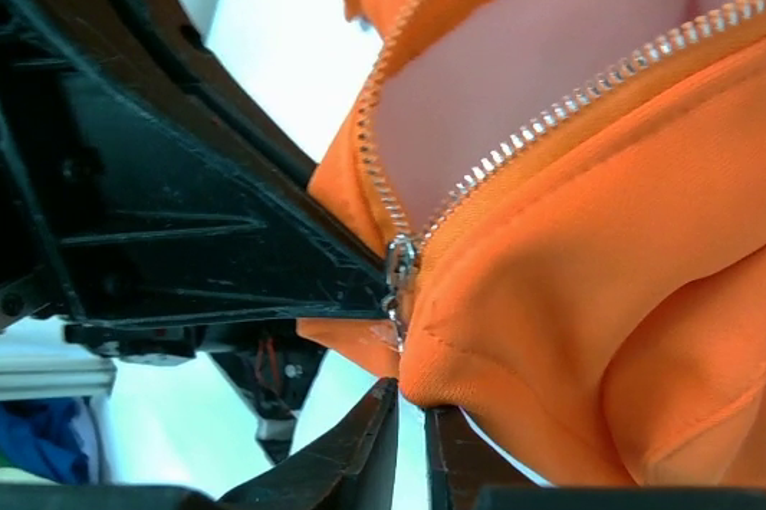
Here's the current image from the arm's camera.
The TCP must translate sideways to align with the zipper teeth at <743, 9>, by 0.06 m right.
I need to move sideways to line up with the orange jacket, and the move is 0.05 m right.
